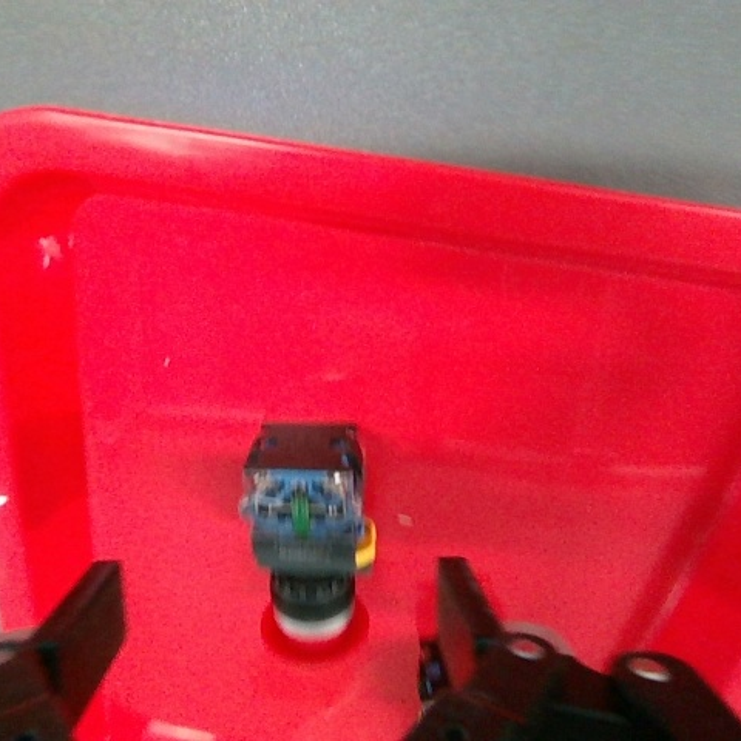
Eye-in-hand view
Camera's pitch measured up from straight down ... 26 deg
